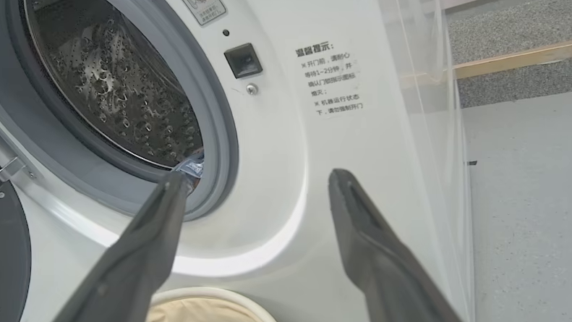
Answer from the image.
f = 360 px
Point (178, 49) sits 25 cm from the camera.
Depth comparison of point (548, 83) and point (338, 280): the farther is point (548, 83).
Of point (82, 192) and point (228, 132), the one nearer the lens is point (228, 132).
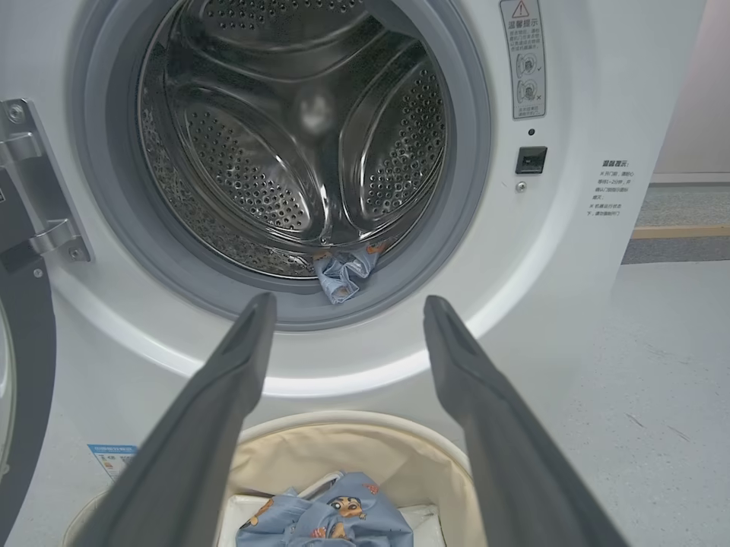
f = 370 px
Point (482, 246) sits 35 cm from the camera.
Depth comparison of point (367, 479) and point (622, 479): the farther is point (622, 479).
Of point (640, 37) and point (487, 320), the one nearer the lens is point (640, 37).
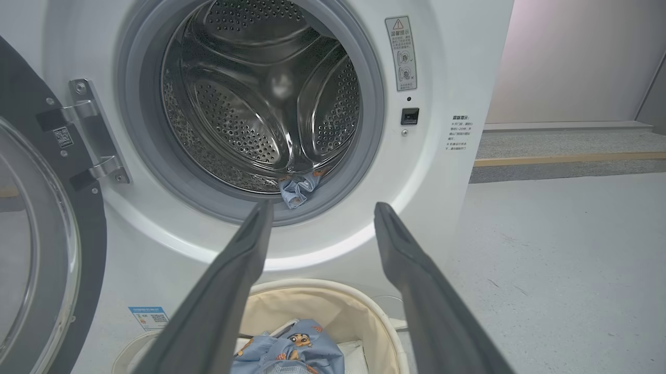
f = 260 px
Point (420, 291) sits 7 cm from the camera.
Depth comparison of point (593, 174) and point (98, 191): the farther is point (593, 174).
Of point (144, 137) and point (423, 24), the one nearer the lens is point (423, 24).
